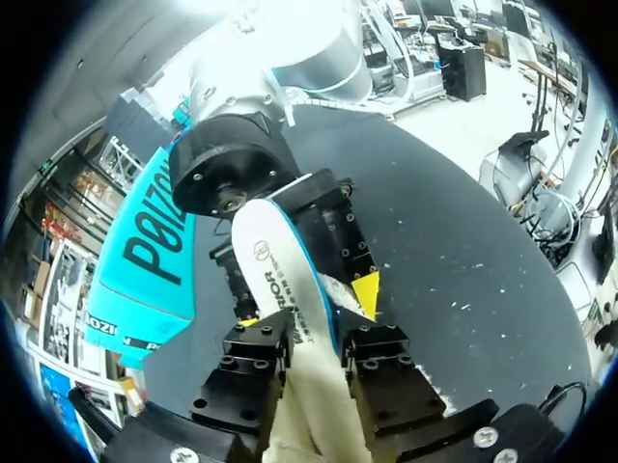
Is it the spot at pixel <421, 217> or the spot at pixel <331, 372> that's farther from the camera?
the spot at pixel <421, 217>
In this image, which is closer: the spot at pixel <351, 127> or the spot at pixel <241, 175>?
the spot at pixel <241, 175>
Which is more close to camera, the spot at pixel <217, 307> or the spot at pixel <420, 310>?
the spot at pixel <420, 310>
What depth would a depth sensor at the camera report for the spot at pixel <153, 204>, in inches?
approx. 10.6 inches
